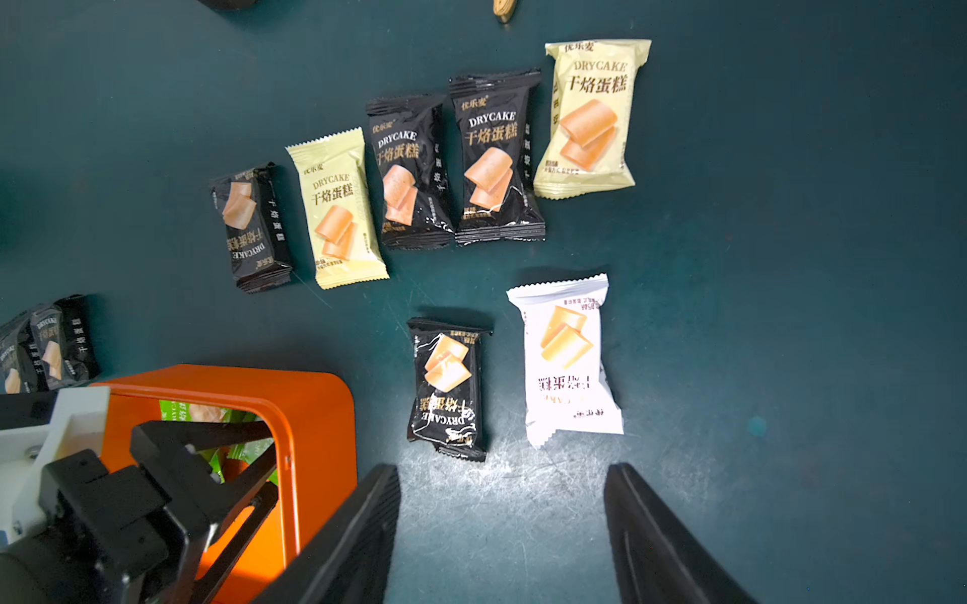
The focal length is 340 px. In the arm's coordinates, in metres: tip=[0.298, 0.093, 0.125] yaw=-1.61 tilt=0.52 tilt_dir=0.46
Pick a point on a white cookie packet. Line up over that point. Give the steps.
White cookie packet: pixel (569, 393)
Going straight down, the gripper lands at: (534, 391)
Offset right in the picture ≈ 0.020 m
Offset up in the picture ≈ 0.001 m
Picture right, in the arm's axes = (cos(yaw), sin(yaw)) = (cos(-1.61), sin(-1.61)) = (-0.039, -0.999)
Picture up, in the arm's axes = (-sin(yaw), cos(yaw)) = (0.999, -0.039)
Move = offset right * picture right + offset up * picture up = 0.020 * (-0.039, -0.999) + 0.001 * (0.999, -0.039) = (0.000, -0.020) m
Goal = tip + move = (0.298, 0.093) + (0.000, -0.020) = (0.298, 0.073) m
Length of the move = sqrt(0.000^2 + (-0.020)^2) = 0.02000 m
Lined up already (within 0.02 m)? 0.02000 >= 0.02, so no
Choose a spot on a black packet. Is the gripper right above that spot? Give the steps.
Black packet: pixel (491, 99)
Going straight down, the gripper lands at: (534, 391)
Offset right in the picture ≈ -0.025 m
Offset up in the picture ≈ 0.156 m
Picture right, in the arm's axes = (cos(yaw), sin(yaw)) = (cos(-1.61), sin(-1.61)) = (-0.039, -0.999)
Picture up, in the arm's axes = (-sin(yaw), cos(yaw)) = (0.999, -0.039)
Move = offset right * picture right + offset up * picture up = -0.025 * (-0.039, -0.999) + 0.156 * (0.999, -0.039) = (0.157, 0.019) m
Goal = tip + move = (0.298, 0.093) + (0.157, 0.019) = (0.455, 0.112) m
Length of the move = sqrt(0.157^2 + 0.019^2) = 0.158 m
Lined up (within 0.02 m)? 0.158 >= 0.02, so no
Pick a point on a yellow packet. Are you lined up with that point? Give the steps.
Yellow packet: pixel (327, 160)
Going straight down, the gripper lands at: (534, 391)
Offset right in the picture ≈ -0.138 m
Offset up in the picture ≈ 0.135 m
Picture right, in the arm's axes = (cos(yaw), sin(yaw)) = (cos(-1.61), sin(-1.61)) = (-0.039, -0.999)
Picture up, in the arm's axes = (-sin(yaw), cos(yaw)) = (0.999, -0.039)
Move = offset right * picture right + offset up * picture up = -0.138 * (-0.039, -0.999) + 0.135 * (0.999, -0.039) = (0.140, 0.133) m
Goal = tip + move = (0.298, 0.093) + (0.140, 0.133) = (0.438, 0.226) m
Length of the move = sqrt(0.140^2 + 0.133^2) = 0.193 m
Lined up (within 0.02 m)? 0.193 >= 0.02, so no
